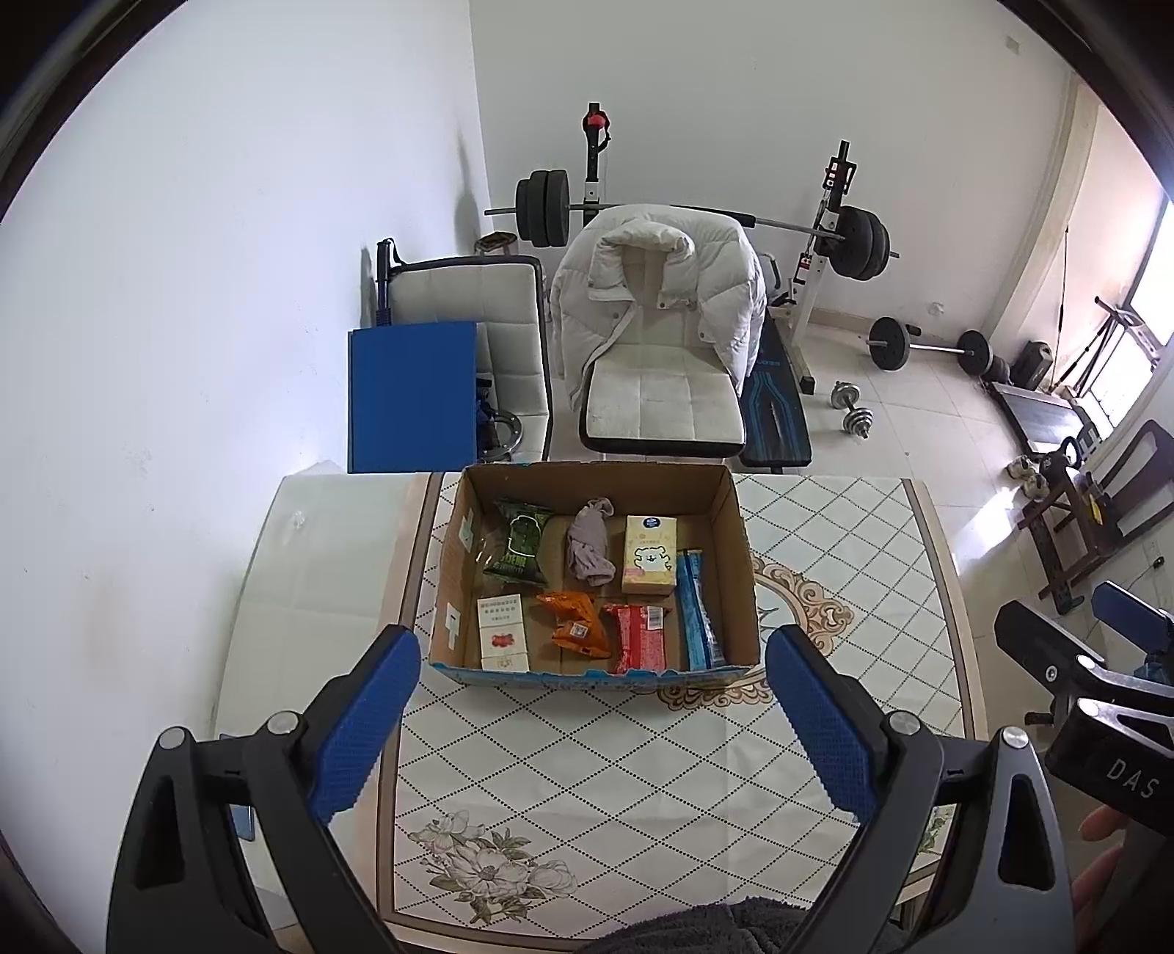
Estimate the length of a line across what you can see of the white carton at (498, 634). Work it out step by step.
Real size ≈ 5.7 cm
Edge pixels: (479, 637), (525, 632)
Size in pixels = √((525 - 479)² + (637 - 632)²) = 46 px
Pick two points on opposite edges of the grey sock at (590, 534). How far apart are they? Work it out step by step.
Real size ≈ 11.4 cm
Edge pixels: (589, 500), (592, 586)
Size in pixels = √((592 - 589)² + (586 - 500)²) = 86 px
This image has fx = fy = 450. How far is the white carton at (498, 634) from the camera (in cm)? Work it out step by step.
Depth = focal length × real size / size in pixels = 450 × 5.7 / 46 = 55.8 cm
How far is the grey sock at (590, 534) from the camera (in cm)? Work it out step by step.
Depth = focal length × real size / size in pixels = 450 × 11.4 / 86 = 59.7 cm
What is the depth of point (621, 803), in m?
0.427
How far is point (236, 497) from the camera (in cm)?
56.9
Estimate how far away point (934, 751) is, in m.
0.056
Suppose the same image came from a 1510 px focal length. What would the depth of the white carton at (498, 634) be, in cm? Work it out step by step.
Depth = focal length × real size / size in pixels = 1510 × 5.7 / 46 = 187.1 cm
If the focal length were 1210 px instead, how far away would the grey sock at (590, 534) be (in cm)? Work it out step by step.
Depth = focal length × real size / size in pixels = 1210 × 11.4 / 86 = 160.4 cm
